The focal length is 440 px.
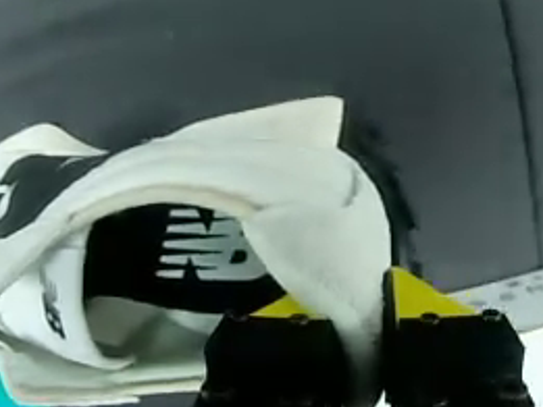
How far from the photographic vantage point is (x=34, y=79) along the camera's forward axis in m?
0.421

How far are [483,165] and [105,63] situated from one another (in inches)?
14.63

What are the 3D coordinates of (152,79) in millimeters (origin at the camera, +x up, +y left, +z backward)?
(110, 115, -394)

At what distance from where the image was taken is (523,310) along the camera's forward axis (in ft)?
0.972

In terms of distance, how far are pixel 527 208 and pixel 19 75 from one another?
540 mm

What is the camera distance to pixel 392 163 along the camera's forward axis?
36.4cm

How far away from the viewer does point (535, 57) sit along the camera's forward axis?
1.074ft

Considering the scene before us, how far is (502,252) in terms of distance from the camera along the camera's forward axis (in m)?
0.357

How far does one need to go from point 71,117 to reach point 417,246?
357 millimetres

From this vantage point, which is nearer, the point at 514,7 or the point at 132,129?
the point at 514,7

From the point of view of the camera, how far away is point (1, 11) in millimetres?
423

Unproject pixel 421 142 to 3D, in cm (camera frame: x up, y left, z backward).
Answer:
(5.1, -12.8, -35.7)

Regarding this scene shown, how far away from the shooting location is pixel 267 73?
14.72 inches

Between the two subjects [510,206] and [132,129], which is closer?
[510,206]

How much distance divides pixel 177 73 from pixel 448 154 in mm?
255

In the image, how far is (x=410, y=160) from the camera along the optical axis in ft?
1.185

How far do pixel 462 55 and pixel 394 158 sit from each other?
0.111m

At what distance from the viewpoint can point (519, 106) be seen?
1.105ft

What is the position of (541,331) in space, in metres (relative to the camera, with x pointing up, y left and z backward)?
(-0.106, -0.190, -0.272)

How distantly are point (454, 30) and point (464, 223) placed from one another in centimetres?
17.4
